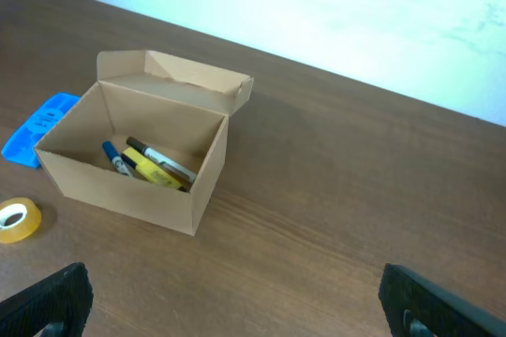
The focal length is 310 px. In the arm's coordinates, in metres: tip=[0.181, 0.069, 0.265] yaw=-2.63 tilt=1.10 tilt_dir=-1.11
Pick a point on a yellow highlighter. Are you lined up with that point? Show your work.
Yellow highlighter: at (133, 158)
Spot straight below the gripper: below the image
Gap right in the image ~ -0.134 m
Gap up in the image ~ 0.256 m
Image right, in the arm's axes = (cos(yaw), sin(yaw)) = (cos(-2.63), sin(-2.63)) = (-0.872, -0.490)
Image up, in the arm's axes = (-sin(yaw), cos(yaw)) = (0.490, -0.872)
Move = gap right * image right + gap up * image up = -0.134 * (-0.872, -0.490) + 0.256 * (0.490, -0.872) = (0.242, -0.158) m
Goal = tip + move = (0.181, 0.069) + (0.242, -0.158) = (0.423, -0.089) m
Length of the move = sqrt(0.242**2 + (-0.158)**2) = 0.289 m
Lined up (within 0.02 m)? 0.289 >= 0.02, so no
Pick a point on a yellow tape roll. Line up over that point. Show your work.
Yellow tape roll: at (8, 228)
Spot straight below the gripper: below the image
Gap right in the image ~ -0.255 m
Gap up in the image ~ 0.133 m
Image right, in the arm's axes = (cos(yaw), sin(yaw)) = (cos(-2.63), sin(-2.63)) = (-0.872, -0.490)
Image up, in the arm's axes = (-sin(yaw), cos(yaw)) = (0.490, -0.872)
Move = gap right * image right + gap up * image up = -0.255 * (-0.872, -0.490) + 0.133 * (0.490, -0.872) = (0.288, 0.009) m
Goal = tip + move = (0.181, 0.069) + (0.288, 0.009) = (0.469, 0.078) m
Length of the move = sqrt(0.288**2 + 0.009**2) = 0.288 m
Already lined up (within 0.02 m)? 0.288 >= 0.02, so no
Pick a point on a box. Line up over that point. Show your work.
Box: at (162, 98)
Spot straight below the gripper: below the image
Gap right in the image ~ -0.088 m
Gap up in the image ~ 0.294 m
Image right, in the arm's axes = (cos(yaw), sin(yaw)) = (cos(-2.63), sin(-2.63)) = (-0.872, -0.490)
Image up, in the arm's axes = (-sin(yaw), cos(yaw)) = (0.490, -0.872)
Move = gap right * image right + gap up * image up = -0.088 * (-0.872, -0.490) + 0.294 * (0.490, -0.872) = (0.221, -0.213) m
Goal = tip + move = (0.181, 0.069) + (0.221, -0.213) = (0.402, -0.144) m
Length of the move = sqrt(0.221**2 + (-0.213)**2) = 0.307 m
Already lined up (within 0.02 m)? 0.307 >= 0.02, so no
